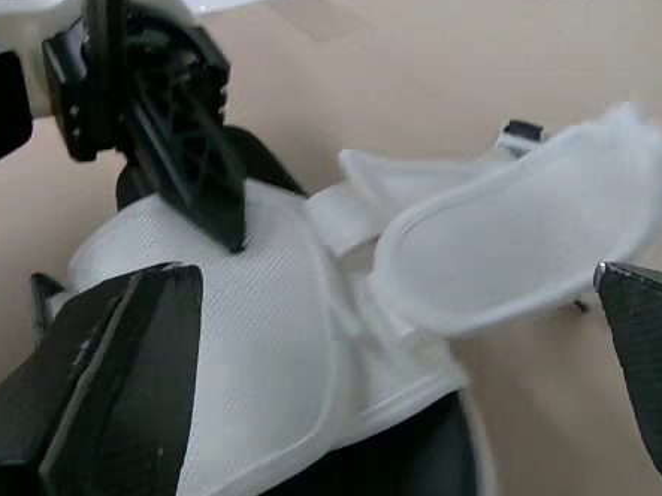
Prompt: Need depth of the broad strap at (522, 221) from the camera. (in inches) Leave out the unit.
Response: 6.1

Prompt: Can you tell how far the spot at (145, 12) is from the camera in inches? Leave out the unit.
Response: 8.2

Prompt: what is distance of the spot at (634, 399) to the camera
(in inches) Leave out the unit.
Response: 3.6

